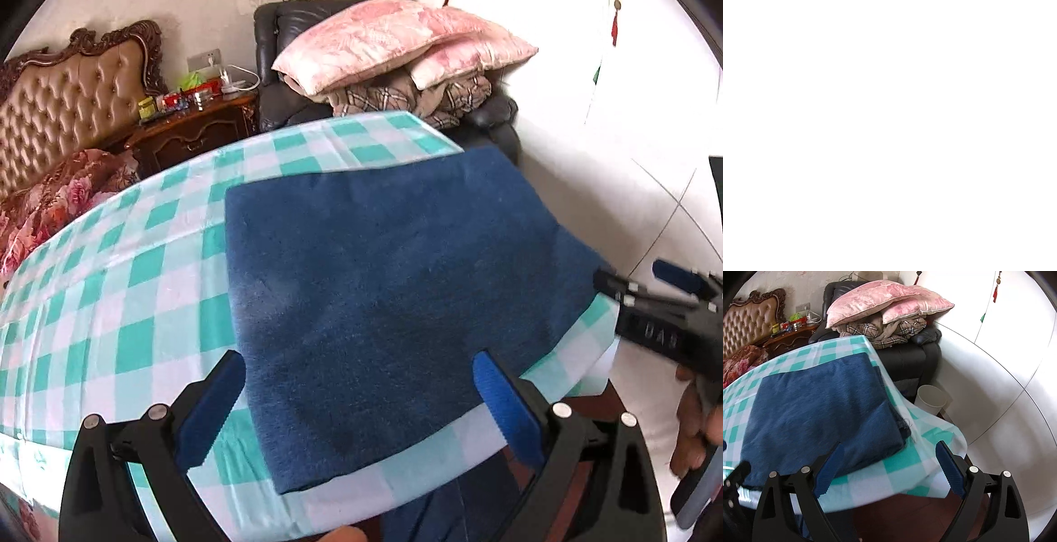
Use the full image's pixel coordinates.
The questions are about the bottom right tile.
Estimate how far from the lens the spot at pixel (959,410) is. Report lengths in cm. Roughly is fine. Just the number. 86
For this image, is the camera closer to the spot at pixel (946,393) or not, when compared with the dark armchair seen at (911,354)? no
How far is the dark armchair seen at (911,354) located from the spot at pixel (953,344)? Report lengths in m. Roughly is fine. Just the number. 0.32
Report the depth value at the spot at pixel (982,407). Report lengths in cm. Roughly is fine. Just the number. 66
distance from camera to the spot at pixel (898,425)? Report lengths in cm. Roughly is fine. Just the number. 18
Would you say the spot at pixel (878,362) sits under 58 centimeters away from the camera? yes
